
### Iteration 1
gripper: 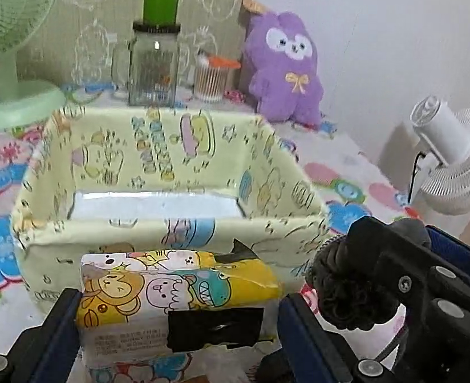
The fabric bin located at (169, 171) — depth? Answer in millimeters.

Roughly 332 millimetres.

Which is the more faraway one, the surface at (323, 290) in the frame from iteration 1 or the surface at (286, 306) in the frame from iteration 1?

The surface at (323, 290) in the frame from iteration 1.


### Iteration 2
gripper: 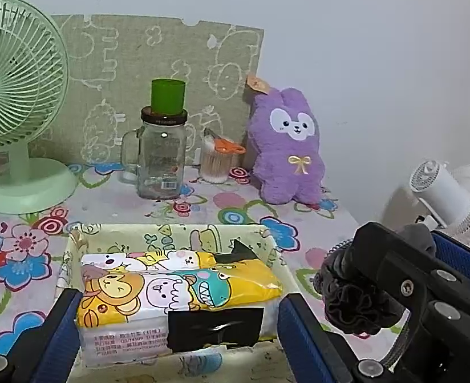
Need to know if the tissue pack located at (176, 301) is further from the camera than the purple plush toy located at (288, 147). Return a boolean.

False

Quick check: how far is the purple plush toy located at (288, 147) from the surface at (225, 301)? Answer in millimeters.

Estimated: 514 millimetres.

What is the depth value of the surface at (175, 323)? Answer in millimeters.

That's 107 millimetres.

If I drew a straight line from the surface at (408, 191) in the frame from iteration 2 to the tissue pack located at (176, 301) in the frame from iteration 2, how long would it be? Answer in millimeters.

Just about 962 millimetres.

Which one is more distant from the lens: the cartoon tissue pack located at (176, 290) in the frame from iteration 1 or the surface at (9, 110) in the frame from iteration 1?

The more distant is the surface at (9, 110) in the frame from iteration 1.

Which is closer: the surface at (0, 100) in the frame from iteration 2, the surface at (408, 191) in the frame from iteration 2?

That's the surface at (0, 100) in the frame from iteration 2.

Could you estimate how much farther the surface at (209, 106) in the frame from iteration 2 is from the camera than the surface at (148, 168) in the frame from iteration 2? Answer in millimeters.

The surface at (209, 106) in the frame from iteration 2 sits 131 millimetres further back.

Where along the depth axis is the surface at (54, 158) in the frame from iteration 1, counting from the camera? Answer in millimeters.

That's 250 millimetres.

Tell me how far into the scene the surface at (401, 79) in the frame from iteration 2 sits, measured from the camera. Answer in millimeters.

The surface at (401, 79) in the frame from iteration 2 sits about 744 millimetres away.

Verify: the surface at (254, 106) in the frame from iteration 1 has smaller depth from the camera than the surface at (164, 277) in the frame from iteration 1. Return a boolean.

False

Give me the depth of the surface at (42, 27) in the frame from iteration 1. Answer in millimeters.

I'd estimate 515 millimetres.

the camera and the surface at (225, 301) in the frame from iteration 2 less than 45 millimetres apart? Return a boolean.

False

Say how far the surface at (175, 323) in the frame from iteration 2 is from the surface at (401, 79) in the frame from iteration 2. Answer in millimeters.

I get 823 millimetres.

